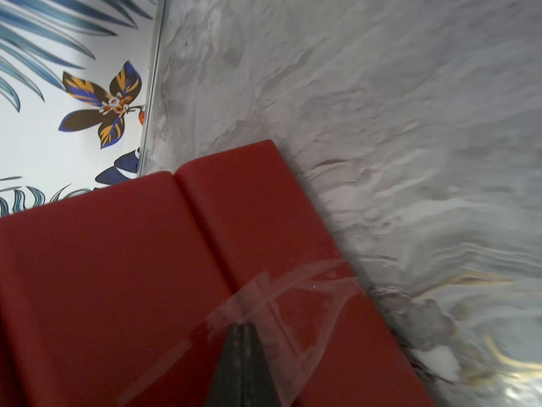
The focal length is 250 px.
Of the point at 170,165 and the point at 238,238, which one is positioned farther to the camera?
the point at 170,165

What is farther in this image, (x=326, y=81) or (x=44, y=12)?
(x=44, y=12)

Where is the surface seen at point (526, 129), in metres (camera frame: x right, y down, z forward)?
(0.088, -0.024, 0.098)

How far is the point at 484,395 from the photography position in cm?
13.5

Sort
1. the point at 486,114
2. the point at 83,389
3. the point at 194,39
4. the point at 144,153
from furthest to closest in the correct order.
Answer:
the point at 144,153 > the point at 194,39 > the point at 486,114 > the point at 83,389

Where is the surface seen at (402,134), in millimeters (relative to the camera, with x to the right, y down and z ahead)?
(60, -30, 123)

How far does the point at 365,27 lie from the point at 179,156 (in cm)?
22.5

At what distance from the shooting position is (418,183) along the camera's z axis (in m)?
0.125

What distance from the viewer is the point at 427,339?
0.479 feet

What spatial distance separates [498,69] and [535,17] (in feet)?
0.048

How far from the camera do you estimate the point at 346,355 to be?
0.119m

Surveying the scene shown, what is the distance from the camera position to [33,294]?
0.069m

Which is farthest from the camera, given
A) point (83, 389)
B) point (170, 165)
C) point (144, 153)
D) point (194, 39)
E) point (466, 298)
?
point (144, 153)

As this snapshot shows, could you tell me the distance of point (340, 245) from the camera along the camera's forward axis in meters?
0.166

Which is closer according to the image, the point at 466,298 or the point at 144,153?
the point at 466,298

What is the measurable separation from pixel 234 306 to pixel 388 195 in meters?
0.093

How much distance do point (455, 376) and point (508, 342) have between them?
3.5 cm

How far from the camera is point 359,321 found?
131 millimetres

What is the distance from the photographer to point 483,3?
3.70 inches

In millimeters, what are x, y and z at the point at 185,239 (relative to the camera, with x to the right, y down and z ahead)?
(-36, 14, 101)

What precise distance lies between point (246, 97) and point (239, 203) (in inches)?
3.77

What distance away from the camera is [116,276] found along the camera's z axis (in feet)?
0.272

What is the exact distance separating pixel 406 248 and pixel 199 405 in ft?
0.377
